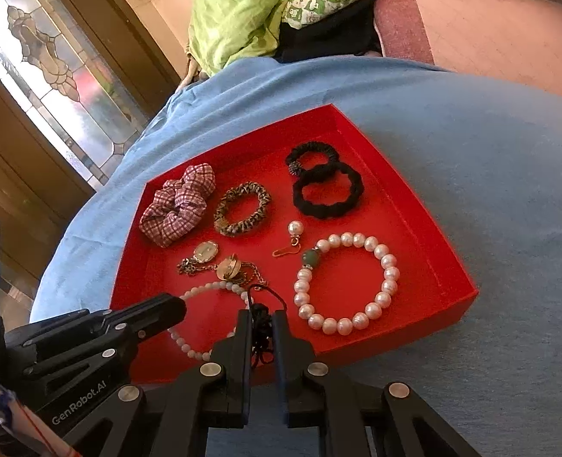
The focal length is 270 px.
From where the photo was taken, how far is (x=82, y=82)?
635 mm

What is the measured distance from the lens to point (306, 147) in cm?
25.9

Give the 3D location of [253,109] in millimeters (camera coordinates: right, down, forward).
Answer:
(-41, -191, 391)

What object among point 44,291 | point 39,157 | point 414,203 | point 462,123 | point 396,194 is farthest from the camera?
point 39,157

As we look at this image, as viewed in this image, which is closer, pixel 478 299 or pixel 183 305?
pixel 478 299

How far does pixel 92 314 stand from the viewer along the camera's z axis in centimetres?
13.3

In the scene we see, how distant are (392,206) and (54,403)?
0.23m

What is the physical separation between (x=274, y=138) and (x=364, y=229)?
0.15m

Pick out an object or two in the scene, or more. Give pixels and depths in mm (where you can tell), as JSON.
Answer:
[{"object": "tray", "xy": [403, 218], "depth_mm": 176}, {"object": "stained-glass door", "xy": [47, 60]}]

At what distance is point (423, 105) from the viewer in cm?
27.0

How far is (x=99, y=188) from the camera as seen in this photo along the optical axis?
785 mm

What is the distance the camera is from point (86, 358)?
3.43 inches

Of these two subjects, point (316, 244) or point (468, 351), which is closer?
point (468, 351)

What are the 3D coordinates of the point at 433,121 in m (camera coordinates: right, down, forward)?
(0.173, -0.122, 0.242)

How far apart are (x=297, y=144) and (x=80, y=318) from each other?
0.26 m

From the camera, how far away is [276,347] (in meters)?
0.09

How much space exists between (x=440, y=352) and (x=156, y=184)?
320 mm

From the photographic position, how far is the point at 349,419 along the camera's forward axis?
54mm
